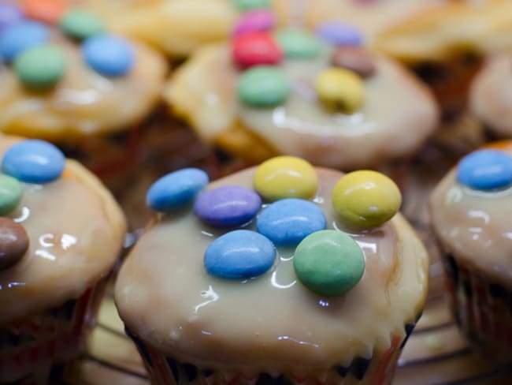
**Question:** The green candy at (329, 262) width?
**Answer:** 1.5 centimeters

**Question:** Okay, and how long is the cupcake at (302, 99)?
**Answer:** 7.6 centimeters

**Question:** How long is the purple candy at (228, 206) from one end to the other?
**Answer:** 1.5 centimeters

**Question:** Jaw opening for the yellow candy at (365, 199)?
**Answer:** 1.5 centimeters

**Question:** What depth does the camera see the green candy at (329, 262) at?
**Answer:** 23.6 centimeters

